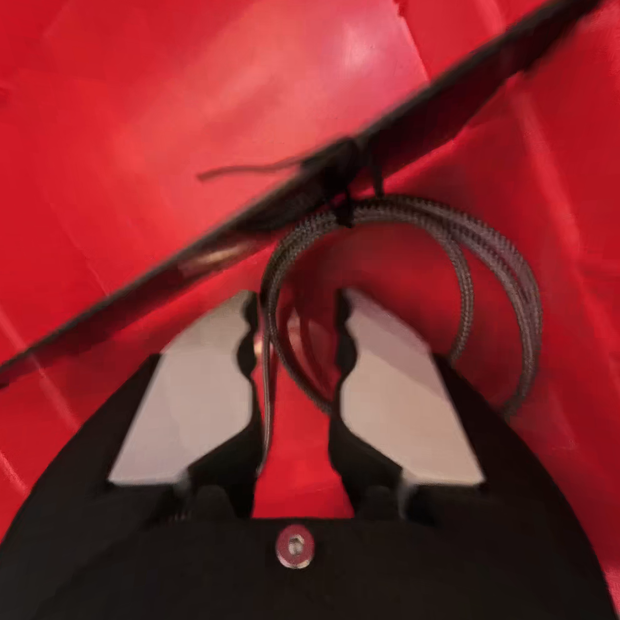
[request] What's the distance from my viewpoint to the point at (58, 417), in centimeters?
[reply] 13.9 centimeters
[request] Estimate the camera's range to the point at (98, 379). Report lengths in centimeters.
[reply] 15.9 centimeters
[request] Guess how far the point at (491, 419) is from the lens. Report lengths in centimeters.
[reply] 7.4 centimeters
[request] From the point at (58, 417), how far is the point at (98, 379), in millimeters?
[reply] 24 millimeters
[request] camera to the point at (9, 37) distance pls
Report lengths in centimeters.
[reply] 14.3 centimeters
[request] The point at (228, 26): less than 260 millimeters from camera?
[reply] Yes
